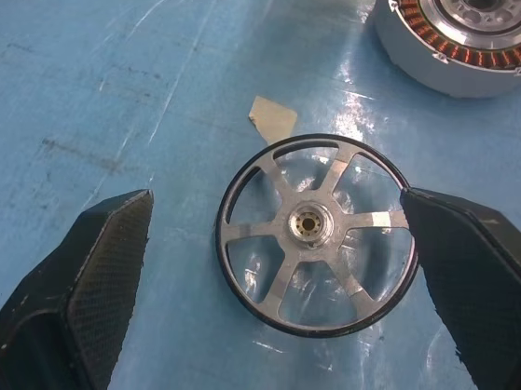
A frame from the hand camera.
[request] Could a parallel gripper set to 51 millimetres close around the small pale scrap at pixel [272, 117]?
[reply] yes
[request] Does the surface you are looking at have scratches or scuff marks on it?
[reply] Yes, it does.
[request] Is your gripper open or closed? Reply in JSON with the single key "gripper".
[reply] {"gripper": "open"}
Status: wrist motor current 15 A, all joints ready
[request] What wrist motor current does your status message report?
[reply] 15 A
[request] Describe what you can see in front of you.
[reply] A spoked metal wheel with a dark rim lies on a scuffed blue surface, between two dark gripper fingers. A small pale scrap sits just beyond the wheel. At the top right is part of a round, silvery motor-like component with a ring of copper-coloured windings.
